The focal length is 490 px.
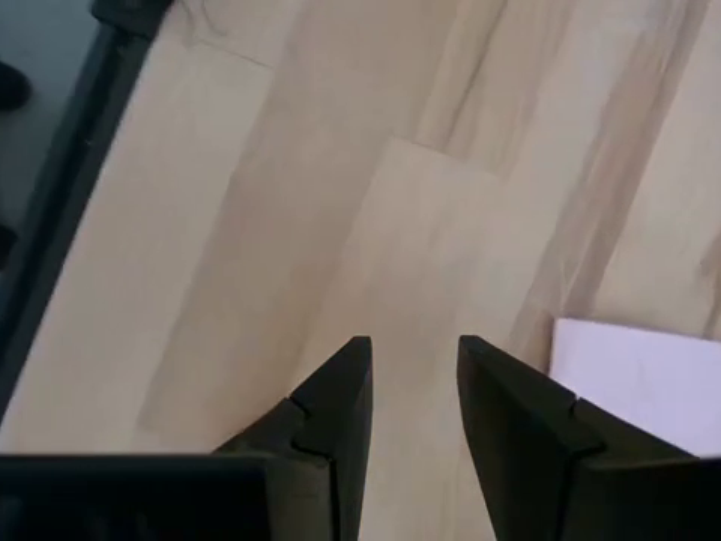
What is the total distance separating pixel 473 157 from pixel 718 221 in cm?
9.6

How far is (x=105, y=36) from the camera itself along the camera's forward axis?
175mm

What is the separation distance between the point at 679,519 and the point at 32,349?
0.20 meters

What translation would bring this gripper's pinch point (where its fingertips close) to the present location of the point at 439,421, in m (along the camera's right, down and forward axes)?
(0.017, 0.036, 0.069)

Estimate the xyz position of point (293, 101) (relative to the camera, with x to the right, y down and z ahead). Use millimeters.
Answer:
(-24, -61, 176)

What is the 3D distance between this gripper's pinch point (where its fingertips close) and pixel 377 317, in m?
0.07

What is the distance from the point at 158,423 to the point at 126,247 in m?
0.07

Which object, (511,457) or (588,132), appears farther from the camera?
(588,132)

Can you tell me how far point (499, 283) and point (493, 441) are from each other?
105 mm

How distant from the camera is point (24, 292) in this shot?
0.577ft

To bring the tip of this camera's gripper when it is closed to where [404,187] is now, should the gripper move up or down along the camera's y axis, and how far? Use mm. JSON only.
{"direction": "up", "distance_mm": 49}

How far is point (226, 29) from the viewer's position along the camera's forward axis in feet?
0.58

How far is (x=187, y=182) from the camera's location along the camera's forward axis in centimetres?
17.6

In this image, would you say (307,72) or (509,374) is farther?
(307,72)

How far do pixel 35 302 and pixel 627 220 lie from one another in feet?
0.72

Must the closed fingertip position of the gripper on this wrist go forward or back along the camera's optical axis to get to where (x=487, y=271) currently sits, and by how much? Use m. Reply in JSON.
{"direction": "forward", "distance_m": 0.069}

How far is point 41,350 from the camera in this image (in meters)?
0.17

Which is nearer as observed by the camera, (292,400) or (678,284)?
(292,400)

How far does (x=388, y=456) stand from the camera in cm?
17.7

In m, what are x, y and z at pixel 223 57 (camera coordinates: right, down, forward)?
(-0.050, -0.077, 0.176)

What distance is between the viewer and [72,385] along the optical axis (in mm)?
175

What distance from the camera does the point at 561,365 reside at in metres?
0.17

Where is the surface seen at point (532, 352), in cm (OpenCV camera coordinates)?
(6.3, 3.0, 17.8)

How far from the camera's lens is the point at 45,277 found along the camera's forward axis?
176 millimetres

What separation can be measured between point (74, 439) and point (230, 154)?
118 mm
